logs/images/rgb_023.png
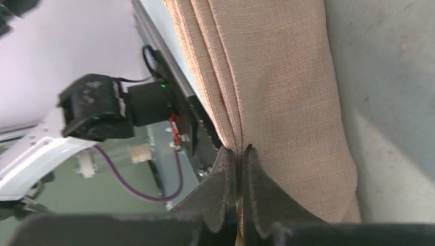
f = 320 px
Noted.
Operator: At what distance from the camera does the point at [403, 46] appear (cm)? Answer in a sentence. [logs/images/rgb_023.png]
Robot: The camera is 11.4 centimetres from the point at [403, 46].
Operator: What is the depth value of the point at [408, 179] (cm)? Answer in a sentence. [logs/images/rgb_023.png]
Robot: The point at [408, 179] sits about 12.6 centimetres away.
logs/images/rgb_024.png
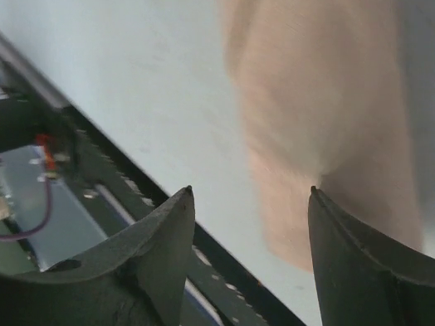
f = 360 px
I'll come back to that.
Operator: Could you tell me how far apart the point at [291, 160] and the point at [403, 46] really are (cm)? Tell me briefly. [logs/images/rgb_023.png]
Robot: Approximately 6.6 centimetres.
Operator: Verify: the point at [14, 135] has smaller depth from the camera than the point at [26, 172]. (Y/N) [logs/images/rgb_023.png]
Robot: N
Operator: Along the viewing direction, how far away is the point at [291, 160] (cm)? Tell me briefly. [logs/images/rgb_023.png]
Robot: Depth: 14.2 centimetres.
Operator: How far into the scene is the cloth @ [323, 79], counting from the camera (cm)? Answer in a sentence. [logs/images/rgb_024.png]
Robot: Its depth is about 15.0 centimetres.
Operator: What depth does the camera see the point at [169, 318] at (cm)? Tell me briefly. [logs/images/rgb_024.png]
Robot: Approximately 10.8 centimetres.
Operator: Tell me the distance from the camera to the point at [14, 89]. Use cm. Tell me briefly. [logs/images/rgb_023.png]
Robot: Roughly 73.0 centimetres.
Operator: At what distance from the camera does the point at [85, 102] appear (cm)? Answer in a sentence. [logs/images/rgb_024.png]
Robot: I'd say 36.8 centimetres.
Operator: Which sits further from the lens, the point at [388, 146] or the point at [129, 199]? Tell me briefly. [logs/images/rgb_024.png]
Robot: Probably the point at [129, 199].
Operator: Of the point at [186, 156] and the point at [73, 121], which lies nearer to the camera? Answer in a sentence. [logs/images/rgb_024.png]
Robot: The point at [186, 156] is closest.
